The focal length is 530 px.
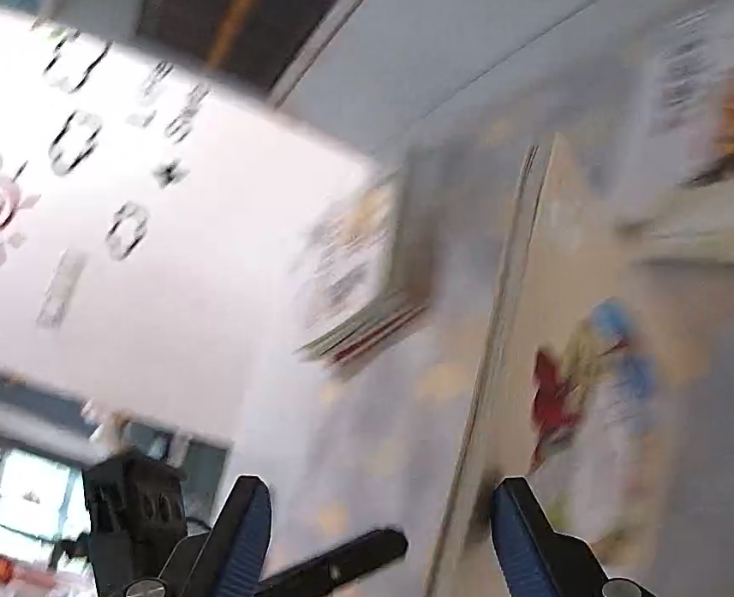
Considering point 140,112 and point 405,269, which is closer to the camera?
point 405,269

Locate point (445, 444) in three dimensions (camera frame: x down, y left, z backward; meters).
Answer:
(0.105, -0.057, -0.368)

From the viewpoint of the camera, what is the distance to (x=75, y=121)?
163.6 cm

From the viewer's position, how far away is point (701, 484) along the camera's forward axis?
19.2cm

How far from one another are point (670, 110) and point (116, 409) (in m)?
1.715

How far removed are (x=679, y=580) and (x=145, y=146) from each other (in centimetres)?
196.1

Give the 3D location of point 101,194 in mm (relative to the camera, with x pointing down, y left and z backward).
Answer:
(-382, 920, -1653)

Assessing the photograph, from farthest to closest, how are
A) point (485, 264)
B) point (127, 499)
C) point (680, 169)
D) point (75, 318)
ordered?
point (75, 318) > point (485, 264) > point (680, 169) > point (127, 499)

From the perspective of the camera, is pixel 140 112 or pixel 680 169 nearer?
pixel 680 169

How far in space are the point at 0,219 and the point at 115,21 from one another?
1.195 meters

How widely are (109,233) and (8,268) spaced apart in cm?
37.9

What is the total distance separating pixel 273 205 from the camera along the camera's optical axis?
6.418ft

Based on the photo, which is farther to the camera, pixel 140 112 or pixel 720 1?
pixel 140 112

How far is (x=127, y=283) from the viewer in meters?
1.657

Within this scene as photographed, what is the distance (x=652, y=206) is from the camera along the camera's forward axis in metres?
0.283

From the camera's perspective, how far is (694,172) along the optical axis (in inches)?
10.30

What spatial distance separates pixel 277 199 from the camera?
6.446ft

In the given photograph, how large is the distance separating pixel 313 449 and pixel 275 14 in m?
0.519

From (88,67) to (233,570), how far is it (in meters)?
2.130

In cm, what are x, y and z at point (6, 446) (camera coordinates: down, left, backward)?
(121.4, 319.6, -372.6)

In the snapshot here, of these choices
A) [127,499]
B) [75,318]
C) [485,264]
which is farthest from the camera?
[75,318]

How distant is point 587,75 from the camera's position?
39.3 cm

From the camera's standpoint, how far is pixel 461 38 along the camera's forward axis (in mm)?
532
